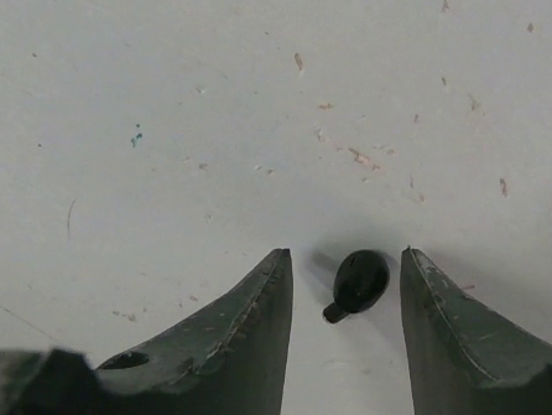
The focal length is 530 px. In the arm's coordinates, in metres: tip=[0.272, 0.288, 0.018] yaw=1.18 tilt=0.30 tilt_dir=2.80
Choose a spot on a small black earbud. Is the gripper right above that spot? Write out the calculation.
Small black earbud: pixel (363, 276)
Where the gripper would land: (345, 244)
Gap right in the image ≈ 0.005 m
Gap up in the image ≈ -0.006 m
Image right, in the arm's axes = (cos(yaw), sin(yaw)) = (cos(1.18), sin(1.18)) = (0.381, 0.925)
Image up, in the arm's axes = (-sin(yaw), cos(yaw)) = (-0.925, 0.381)
Move = gap right · image right + gap up · image up = 0.005 · (0.381, 0.925) + (-0.006) · (-0.925, 0.381) = (0.007, 0.002) m
Target = tip + move = (0.272, 0.288) + (0.007, 0.002) = (0.279, 0.290) m
Distance to move = √(0.007² + 0.002²) = 0.007 m
Lined up (within 0.02 m)? 0.007 < 0.02, so yes
